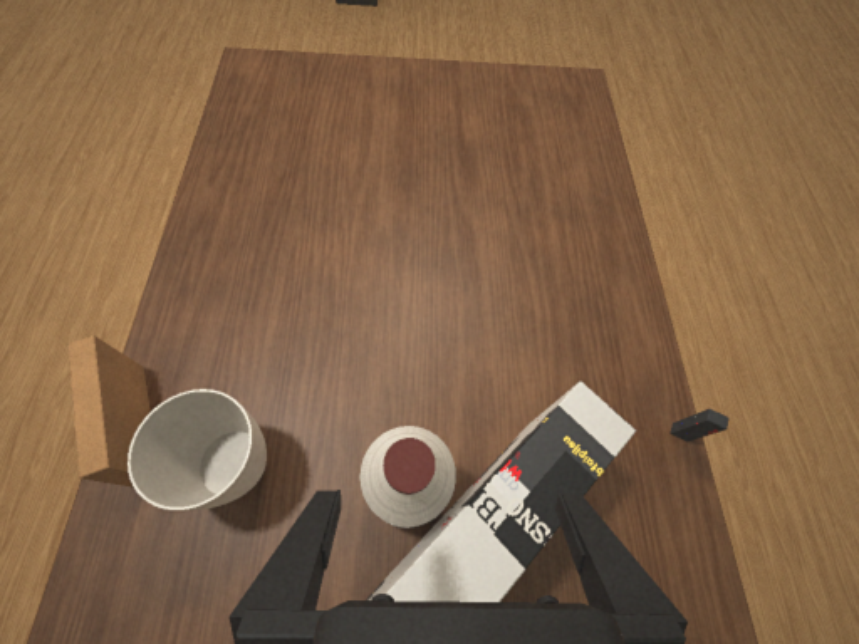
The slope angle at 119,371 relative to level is 90 degrees.
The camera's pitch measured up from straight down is 26 degrees.
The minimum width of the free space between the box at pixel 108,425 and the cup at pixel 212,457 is 2.0 cm.
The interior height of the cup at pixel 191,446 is 8.3 cm.
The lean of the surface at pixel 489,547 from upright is 90 degrees.
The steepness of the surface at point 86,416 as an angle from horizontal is 0 degrees.
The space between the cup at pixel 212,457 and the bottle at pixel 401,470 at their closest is 8.0 cm.
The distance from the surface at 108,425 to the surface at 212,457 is 8.5 cm.
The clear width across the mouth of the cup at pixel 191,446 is 7.9 cm.
